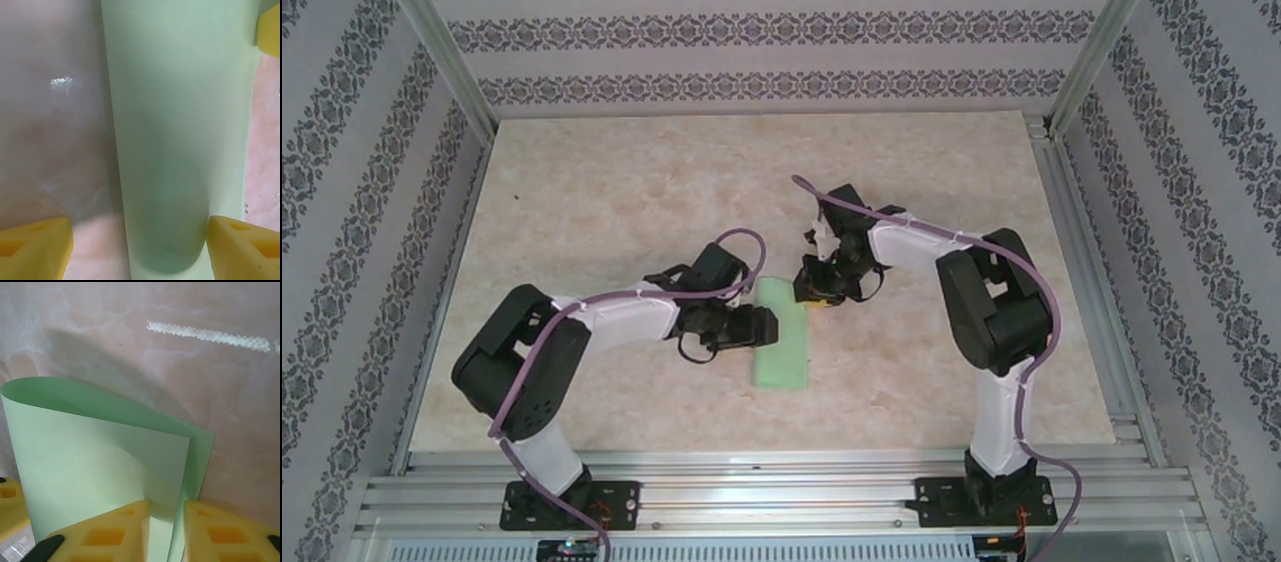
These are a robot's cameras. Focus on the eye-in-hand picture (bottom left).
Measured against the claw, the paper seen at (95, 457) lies left.
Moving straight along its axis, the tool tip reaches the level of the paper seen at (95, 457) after 1.3 cm.
